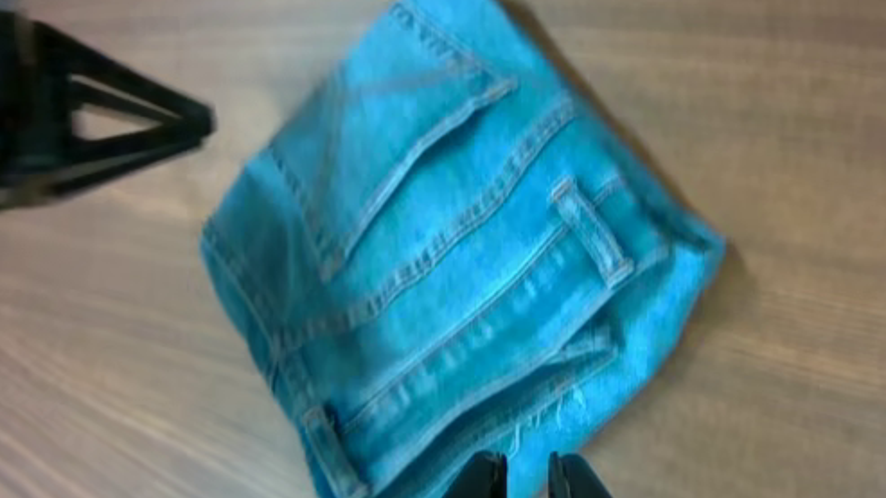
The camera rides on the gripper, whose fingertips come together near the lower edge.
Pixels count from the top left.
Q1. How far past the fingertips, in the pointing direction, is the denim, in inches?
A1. Around 8.0 inches.

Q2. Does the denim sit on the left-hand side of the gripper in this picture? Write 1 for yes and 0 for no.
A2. 1

